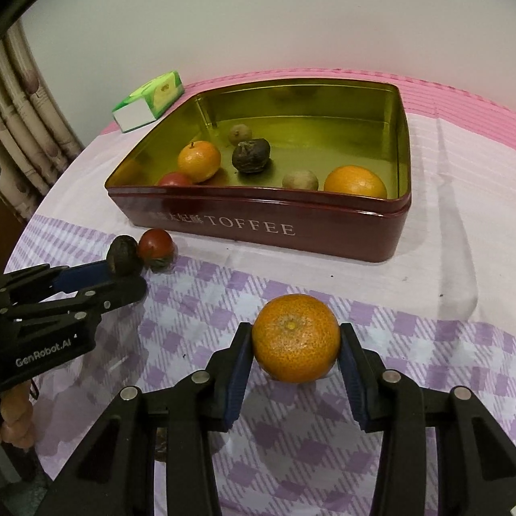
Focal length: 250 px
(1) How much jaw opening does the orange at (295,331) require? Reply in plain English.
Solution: The orange at (295,331) measures 39 mm across.
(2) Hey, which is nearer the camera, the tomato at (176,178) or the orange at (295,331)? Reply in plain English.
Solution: Between the tomato at (176,178) and the orange at (295,331), the one that comes first in depth is the orange.
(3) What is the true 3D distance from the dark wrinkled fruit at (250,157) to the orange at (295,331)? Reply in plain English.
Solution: Between the dark wrinkled fruit at (250,157) and the orange at (295,331), the distance is 152 mm.
